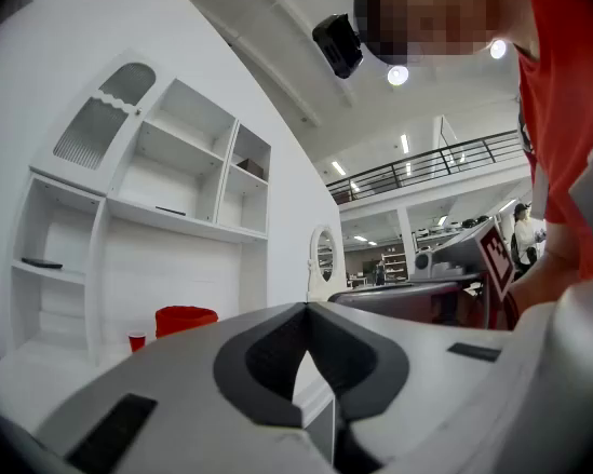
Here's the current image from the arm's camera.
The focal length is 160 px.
Of point <257, 147> and point <173, 270>, the one with the larger depth is point <257, 147>.
The real-world distance between point <173, 270> and point <159, 263> is approximately 2.8 in.
From the lens, point <159, 263> is about 23.5 in away.
The actual distance between point <257, 147> and point <194, 276> is close to 32.9 in.
The estimated depth of point <260, 228> from the camera is 32.9 in.
